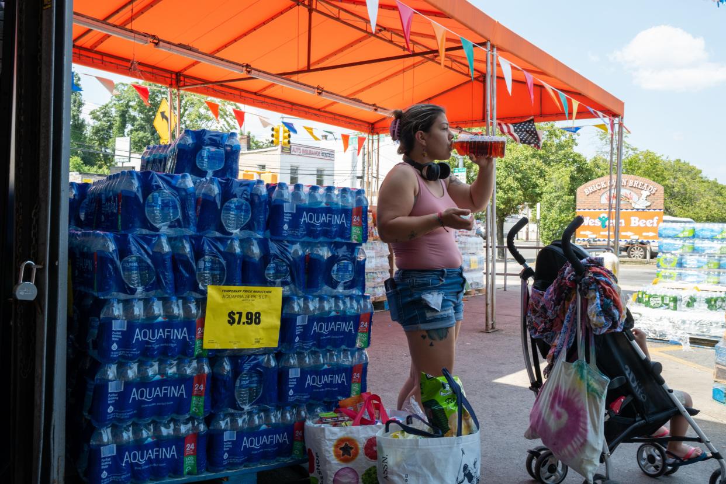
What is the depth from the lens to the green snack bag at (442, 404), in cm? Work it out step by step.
Edge pixels: (449, 374), (449, 436)
Real size across the line of sight ≈ 27.9 cm
Size in pixels = 436 − 374 = 62 px
Focal length ≈ 600 px
Depth = focal length × real size / size in pixels = 600 × 27.9 / 62 = 270.0 cm
